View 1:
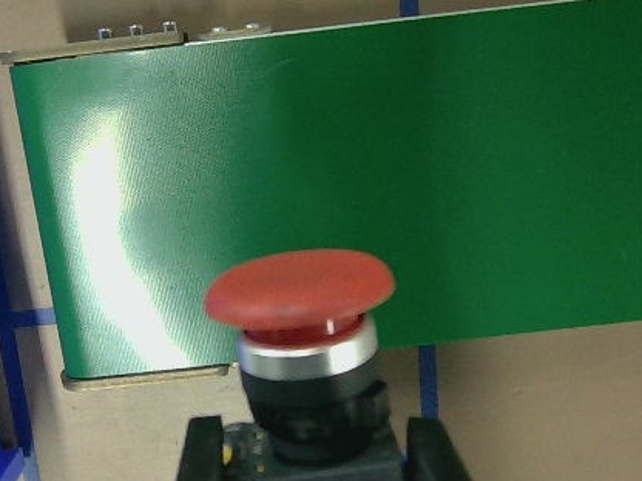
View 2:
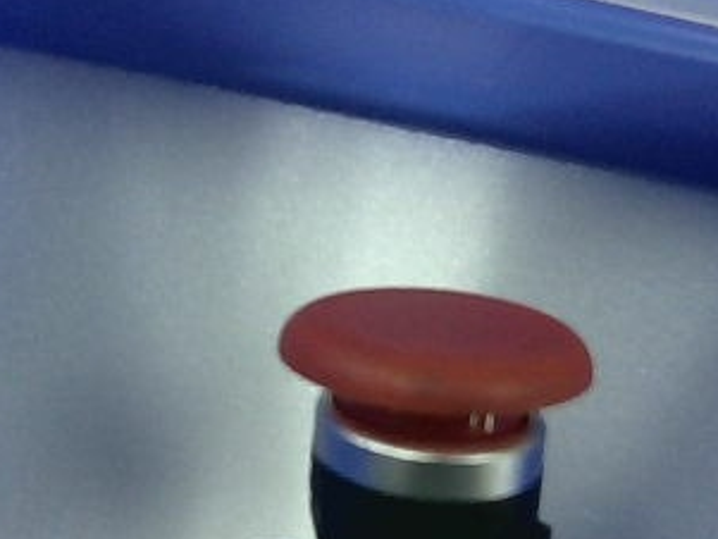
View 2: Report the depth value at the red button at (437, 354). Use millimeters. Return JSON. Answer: {"result_mm": 133}
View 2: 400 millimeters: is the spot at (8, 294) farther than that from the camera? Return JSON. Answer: {"result": false}
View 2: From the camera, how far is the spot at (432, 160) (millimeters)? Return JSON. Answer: {"result_mm": 194}
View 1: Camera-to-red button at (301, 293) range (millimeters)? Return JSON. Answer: {"result_mm": 140}
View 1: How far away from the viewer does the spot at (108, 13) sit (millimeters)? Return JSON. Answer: {"result_mm": 361}
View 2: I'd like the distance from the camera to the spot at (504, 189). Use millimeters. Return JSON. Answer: {"result_mm": 197}
